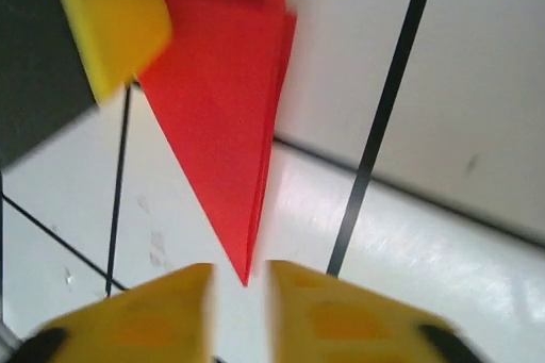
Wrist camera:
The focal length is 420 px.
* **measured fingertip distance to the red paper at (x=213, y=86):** 7.3 centimeters
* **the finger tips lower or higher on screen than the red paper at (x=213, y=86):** lower
